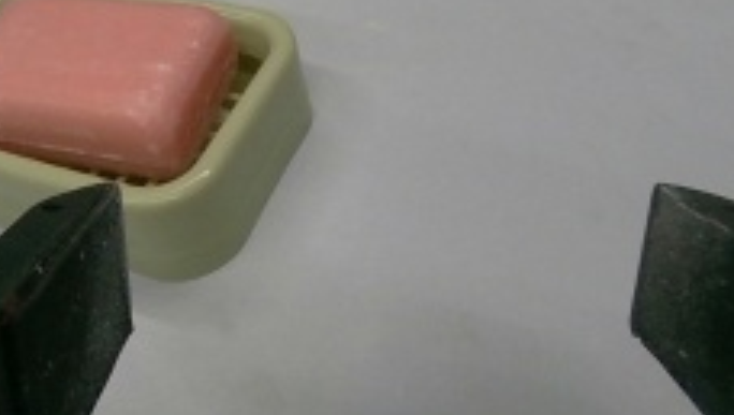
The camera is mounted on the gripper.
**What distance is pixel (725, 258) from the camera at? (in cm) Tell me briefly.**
Pixel (725, 258) has a depth from the camera of 8.5 centimetres.

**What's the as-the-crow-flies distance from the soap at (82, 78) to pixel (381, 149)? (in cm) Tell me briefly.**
Between the soap at (82, 78) and pixel (381, 149), the distance is 9.3 centimetres.

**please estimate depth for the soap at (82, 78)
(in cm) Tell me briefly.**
The estimated depth of the soap at (82, 78) from the camera is 18.8 centimetres.

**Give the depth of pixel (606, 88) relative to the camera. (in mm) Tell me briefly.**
Pixel (606, 88) is at a depth of 237 millimetres.

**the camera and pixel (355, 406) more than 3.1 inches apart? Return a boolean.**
true

